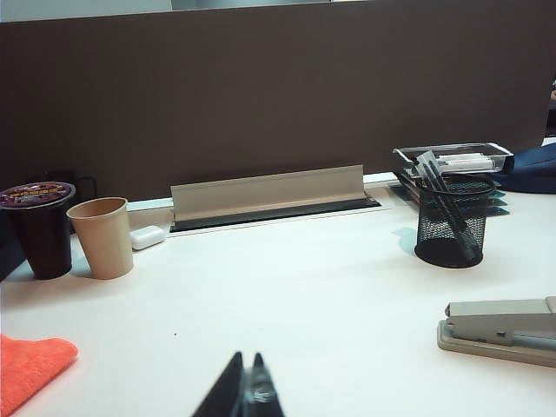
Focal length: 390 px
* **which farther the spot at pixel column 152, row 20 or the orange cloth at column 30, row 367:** the spot at pixel column 152, row 20
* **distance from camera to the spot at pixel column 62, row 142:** 703 millimetres
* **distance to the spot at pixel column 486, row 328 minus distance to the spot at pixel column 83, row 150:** -365 millimetres
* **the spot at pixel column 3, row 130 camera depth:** 680 millimetres
